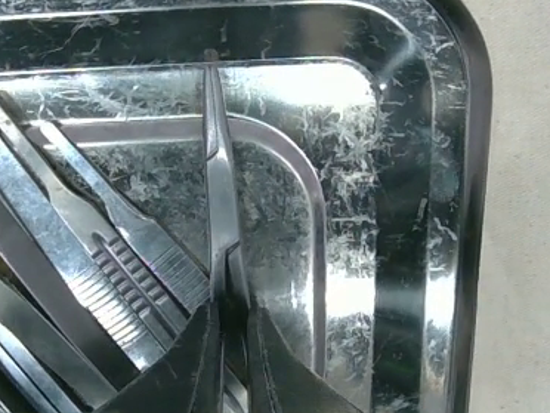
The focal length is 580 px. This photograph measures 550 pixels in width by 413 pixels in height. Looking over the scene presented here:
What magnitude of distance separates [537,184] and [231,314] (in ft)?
0.279

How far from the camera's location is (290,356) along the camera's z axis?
10.5 cm

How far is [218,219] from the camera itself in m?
0.144

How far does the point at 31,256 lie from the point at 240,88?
0.068 meters

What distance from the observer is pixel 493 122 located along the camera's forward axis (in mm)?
149

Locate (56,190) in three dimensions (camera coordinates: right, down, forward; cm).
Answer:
(-5.5, -0.4, 14.4)

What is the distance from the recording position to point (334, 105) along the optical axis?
0.145 meters

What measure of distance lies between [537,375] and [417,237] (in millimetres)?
57

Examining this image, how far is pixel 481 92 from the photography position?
142 millimetres

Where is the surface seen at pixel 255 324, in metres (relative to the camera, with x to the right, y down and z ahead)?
(-0.004, 0.026, 0.125)

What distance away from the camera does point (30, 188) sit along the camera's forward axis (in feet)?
0.470

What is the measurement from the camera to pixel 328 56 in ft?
0.467

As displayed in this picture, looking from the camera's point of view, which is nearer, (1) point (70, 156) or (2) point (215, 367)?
(2) point (215, 367)

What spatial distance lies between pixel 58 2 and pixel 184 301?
0.078 meters

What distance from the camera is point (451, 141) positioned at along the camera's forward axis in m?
0.144

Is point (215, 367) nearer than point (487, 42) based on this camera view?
Yes

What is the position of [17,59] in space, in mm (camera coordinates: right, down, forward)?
(-62, -35, 138)

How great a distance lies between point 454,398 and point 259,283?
0.207 ft

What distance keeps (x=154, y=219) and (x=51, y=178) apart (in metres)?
0.028

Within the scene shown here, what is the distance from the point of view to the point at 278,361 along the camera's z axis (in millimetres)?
102
